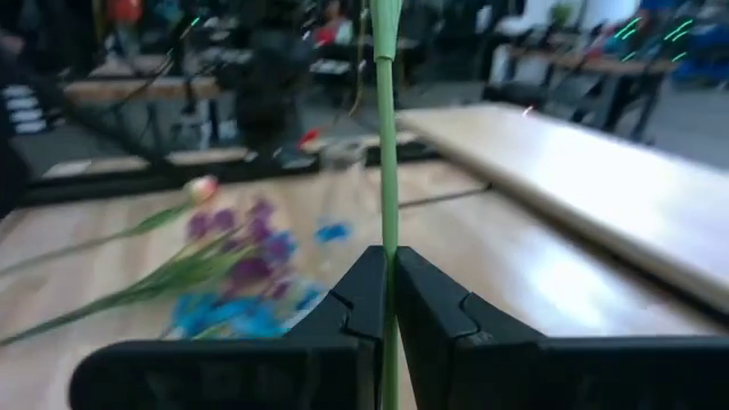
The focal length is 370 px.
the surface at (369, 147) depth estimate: 758 mm.
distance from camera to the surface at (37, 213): 515 mm.
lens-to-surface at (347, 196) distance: 411 mm.
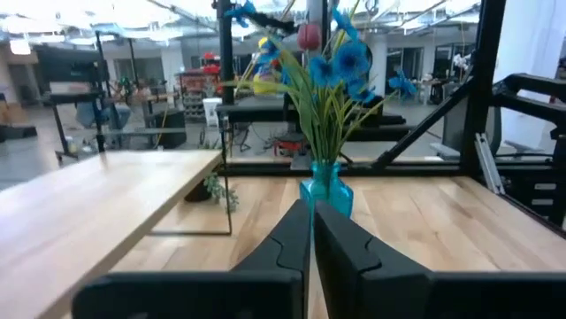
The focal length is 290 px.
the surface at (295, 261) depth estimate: 61 mm.
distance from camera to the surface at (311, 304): 379 mm.
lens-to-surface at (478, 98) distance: 636 mm.
